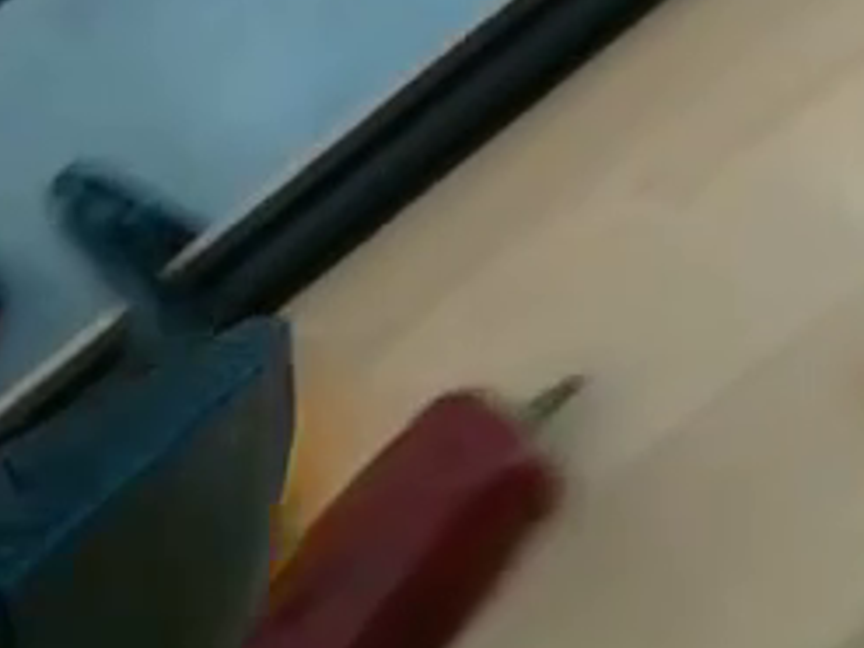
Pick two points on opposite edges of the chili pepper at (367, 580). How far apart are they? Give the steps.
Physical span: about 4.3 cm
Opposite edges: (306, 530), (447, 645)
Span in pixels = sqrt((447 - 306)^2 + (645 - 530)^2) = 182 px
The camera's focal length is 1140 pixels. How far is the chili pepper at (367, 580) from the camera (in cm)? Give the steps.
Distance from the camera = focal length * physical span / span in pixels = 1140 * 4.3 / 182 = 26.9 cm
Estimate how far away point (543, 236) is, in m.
0.304
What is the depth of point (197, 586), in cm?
9.6
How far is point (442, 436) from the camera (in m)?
0.262
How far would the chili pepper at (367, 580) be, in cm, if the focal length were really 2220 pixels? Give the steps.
Distance from the camera = focal length * physical span / span in pixels = 2220 * 4.3 / 182 = 52.5 cm
